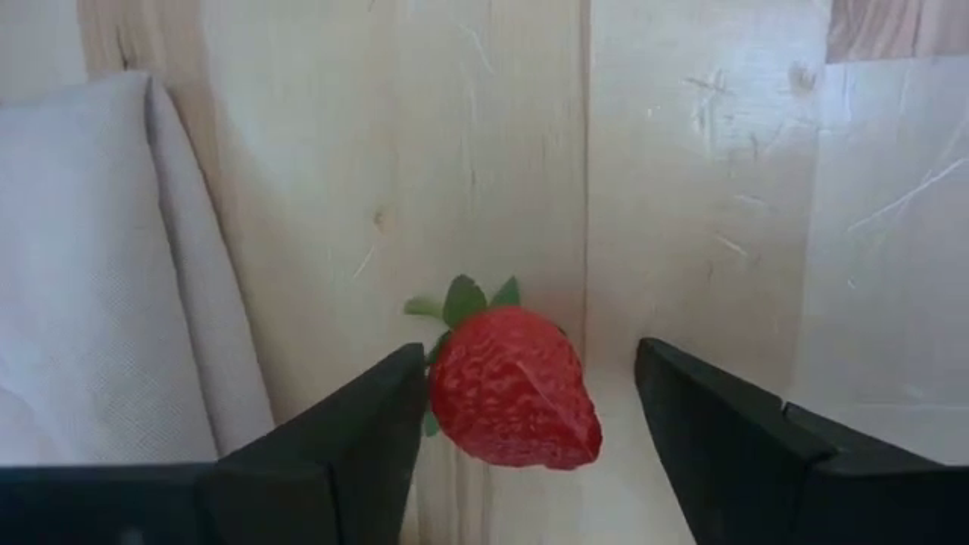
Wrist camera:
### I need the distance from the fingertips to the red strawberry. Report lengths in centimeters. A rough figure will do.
2 cm in a straight line.

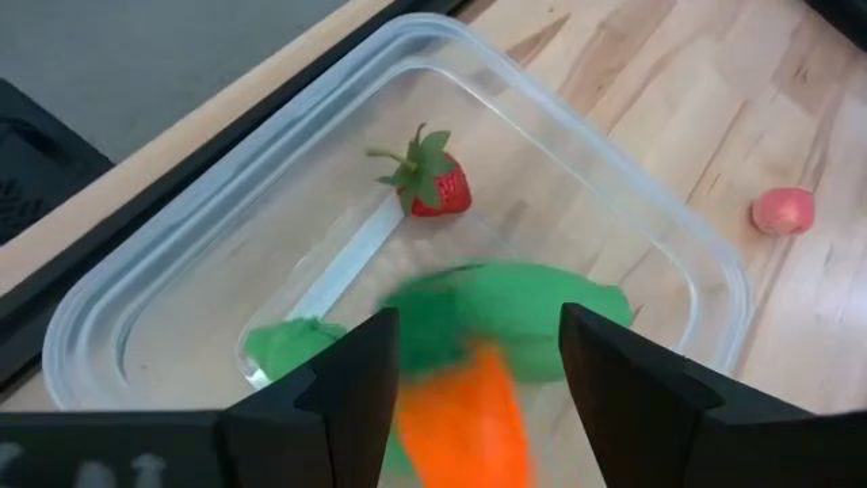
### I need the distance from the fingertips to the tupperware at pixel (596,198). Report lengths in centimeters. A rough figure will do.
16 cm in a straight line.

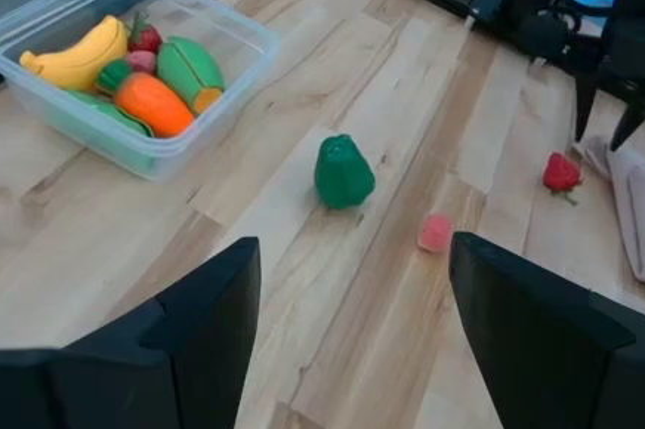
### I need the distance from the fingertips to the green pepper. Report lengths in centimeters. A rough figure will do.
26 cm in a straight line.

